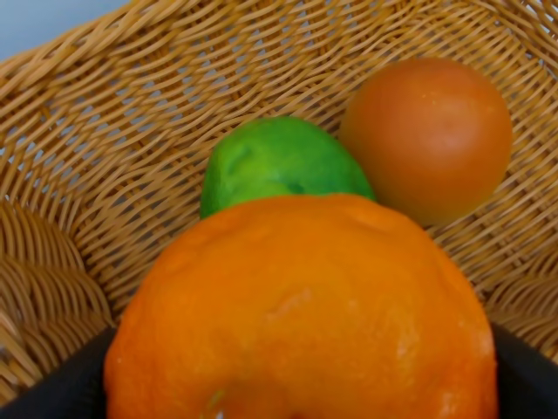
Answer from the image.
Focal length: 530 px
What's the z-distance of the spot at pixel 370,379 from the camera?
It's roughly 0.075 m from the lens.
What is the depth value of the orange-red round fruit at pixel 427,134?
Somewhere near 0.174 m.
Guess how far the green lime-like fruit at pixel 275,161 is from the lens.
0.158 m or so.
If I drew a straight line from the orange-red round fruit at pixel 427,134 to the green lime-like fruit at pixel 275,161, how long would it be?
Close to 0.053 m.
Camera-to-spot at pixel 310,49 range?
It's about 0.232 m away.
what is distance between the spot at pixel 370,379 and the spot at pixel 199,46
I get 0.165 m.
Does the spot at pixel 540,85 lie beyond 0.5 m of the camera?
No.
